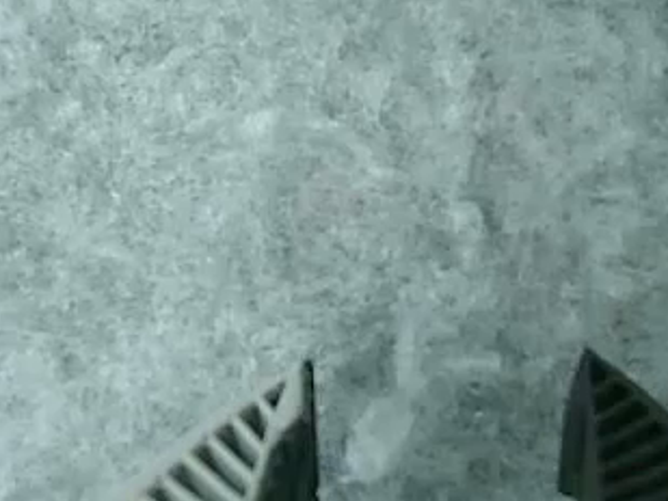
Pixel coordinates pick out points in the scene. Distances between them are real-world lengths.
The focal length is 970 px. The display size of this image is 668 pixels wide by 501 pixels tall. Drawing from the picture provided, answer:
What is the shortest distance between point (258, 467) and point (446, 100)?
74mm

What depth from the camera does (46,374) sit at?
6.12 inches

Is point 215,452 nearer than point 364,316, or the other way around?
point 215,452

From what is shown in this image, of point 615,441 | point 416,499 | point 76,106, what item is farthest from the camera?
point 76,106

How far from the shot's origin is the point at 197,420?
15.0cm

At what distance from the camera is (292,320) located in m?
0.152

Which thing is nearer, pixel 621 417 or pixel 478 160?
pixel 621 417

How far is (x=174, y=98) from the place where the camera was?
16.4cm

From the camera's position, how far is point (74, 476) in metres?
0.151

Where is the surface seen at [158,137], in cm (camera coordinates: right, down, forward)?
(-2.8, -1.8, 16.2)

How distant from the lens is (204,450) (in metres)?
0.112

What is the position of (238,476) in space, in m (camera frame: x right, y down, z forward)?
(-0.010, 0.025, 0.107)

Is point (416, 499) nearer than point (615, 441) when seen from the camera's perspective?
No

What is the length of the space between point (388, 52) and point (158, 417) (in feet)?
0.225

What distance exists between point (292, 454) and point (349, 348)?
0.123ft

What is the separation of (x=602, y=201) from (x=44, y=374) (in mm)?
91

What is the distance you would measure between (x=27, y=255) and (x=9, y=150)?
1.8cm

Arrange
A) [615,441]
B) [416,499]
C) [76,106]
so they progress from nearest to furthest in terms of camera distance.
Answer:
1. [615,441]
2. [416,499]
3. [76,106]

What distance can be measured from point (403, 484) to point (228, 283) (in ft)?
0.136

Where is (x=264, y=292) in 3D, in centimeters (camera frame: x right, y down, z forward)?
(-1.1, 0.7, 15.4)

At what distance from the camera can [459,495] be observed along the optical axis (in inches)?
5.62

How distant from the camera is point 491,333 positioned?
5.81 inches

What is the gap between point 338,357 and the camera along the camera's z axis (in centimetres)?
15.0
